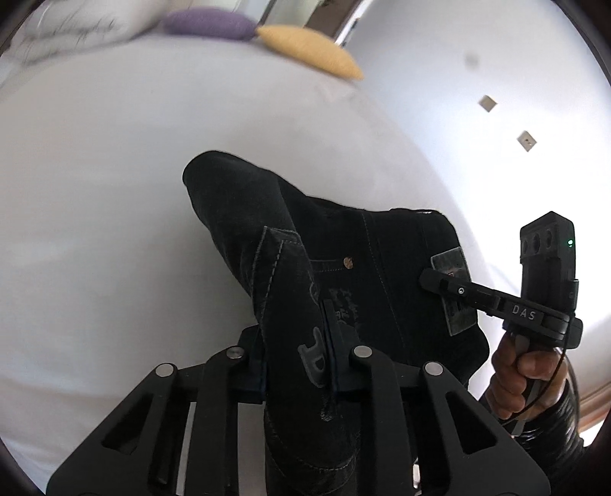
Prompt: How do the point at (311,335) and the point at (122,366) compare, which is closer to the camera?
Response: The point at (311,335) is in front.

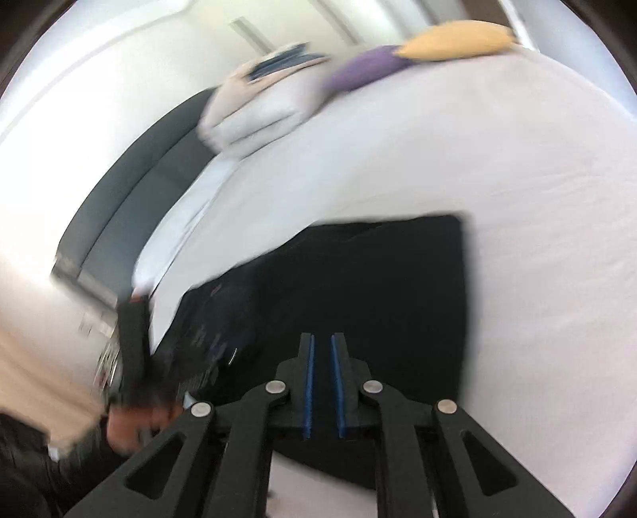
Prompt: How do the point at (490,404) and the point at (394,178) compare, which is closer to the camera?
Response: The point at (490,404) is in front.

